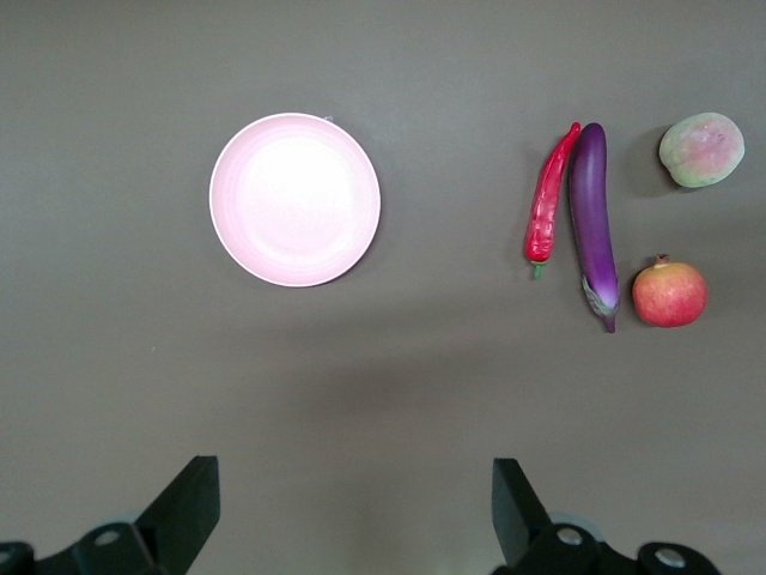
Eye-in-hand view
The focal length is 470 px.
Give the 3D coordinates of the eggplant relative to the camera origin, in cm, with the axis convention x right, y down, z forward.
Answer:
(22.7, -15.4, 51.6)
What translation vector, in cm, points from the camera to the red chili pepper? Axes: x right, y down, z forward.
Answer:
(17.9, -5.6, 54.3)
